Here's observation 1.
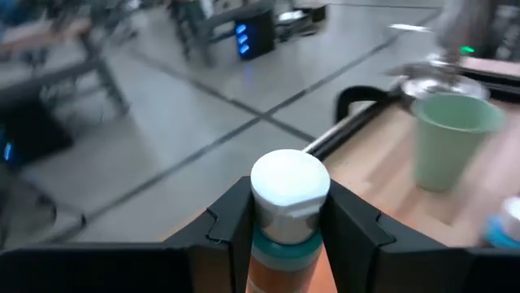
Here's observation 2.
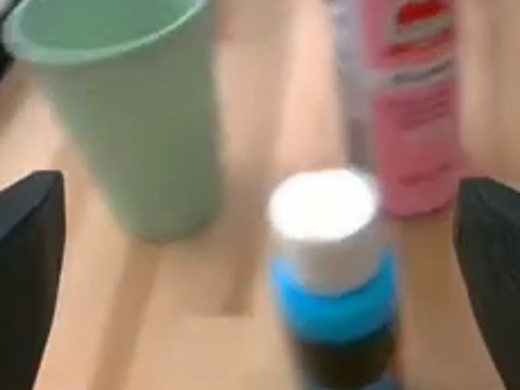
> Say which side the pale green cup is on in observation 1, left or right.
right
